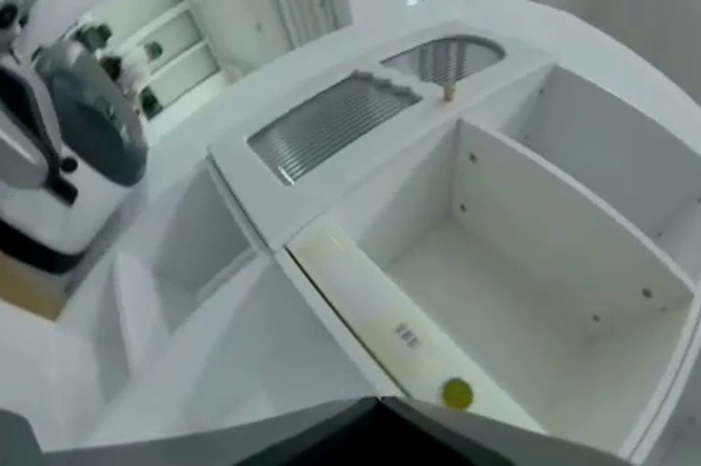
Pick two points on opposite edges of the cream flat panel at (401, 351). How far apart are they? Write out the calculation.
Real span ~ 5.8 cm
Edge pixels: (384, 369), (432, 321)
Span in the image = sqrt((432 - 384)**2 + (369 - 321)**2) = 68 px
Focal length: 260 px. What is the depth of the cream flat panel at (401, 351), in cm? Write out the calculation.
Depth = focal length * real span / span in the image = 260 * 5.8 / 68 = 22.2 cm
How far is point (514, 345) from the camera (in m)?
0.407
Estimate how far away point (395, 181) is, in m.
0.338
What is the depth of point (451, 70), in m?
0.373
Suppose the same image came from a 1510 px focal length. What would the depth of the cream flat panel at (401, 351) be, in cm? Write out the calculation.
Depth = focal length * real span / span in the image = 1510 * 5.8 / 68 = 128.8 cm
